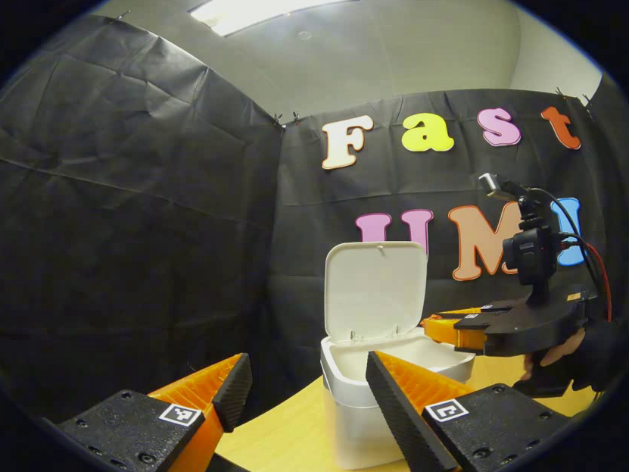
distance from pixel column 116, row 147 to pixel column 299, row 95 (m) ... 2.21
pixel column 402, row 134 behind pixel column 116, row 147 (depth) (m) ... 0.55
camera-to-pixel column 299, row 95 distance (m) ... 2.07
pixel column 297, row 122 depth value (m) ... 1.23
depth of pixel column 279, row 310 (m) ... 1.04
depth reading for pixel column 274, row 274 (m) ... 1.09
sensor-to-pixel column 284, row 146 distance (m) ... 1.23
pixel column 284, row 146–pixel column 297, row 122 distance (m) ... 0.19
